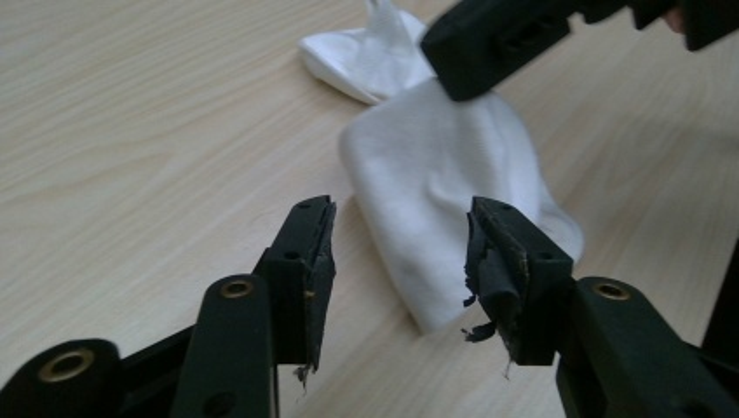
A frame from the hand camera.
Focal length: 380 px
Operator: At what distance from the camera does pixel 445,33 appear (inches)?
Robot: 4.3 inches
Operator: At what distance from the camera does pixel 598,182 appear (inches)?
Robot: 8.3 inches
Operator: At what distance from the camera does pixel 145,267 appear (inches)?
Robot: 6.1 inches
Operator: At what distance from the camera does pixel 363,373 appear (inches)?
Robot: 5.6 inches
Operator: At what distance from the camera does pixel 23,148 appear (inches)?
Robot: 7.1 inches
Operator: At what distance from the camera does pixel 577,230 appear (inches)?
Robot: 7.4 inches
